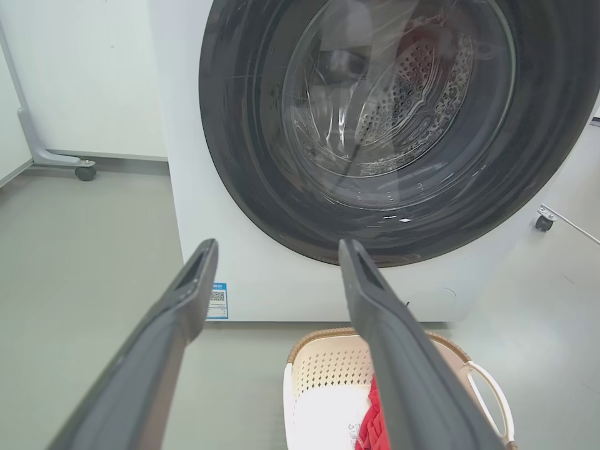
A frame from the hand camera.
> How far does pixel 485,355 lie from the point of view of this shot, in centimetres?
66.3
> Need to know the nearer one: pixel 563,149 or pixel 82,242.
pixel 563,149
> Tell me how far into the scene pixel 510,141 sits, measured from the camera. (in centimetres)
43.8
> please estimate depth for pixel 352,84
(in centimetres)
41.7
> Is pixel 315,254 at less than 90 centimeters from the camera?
Yes
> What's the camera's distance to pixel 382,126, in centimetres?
46.3
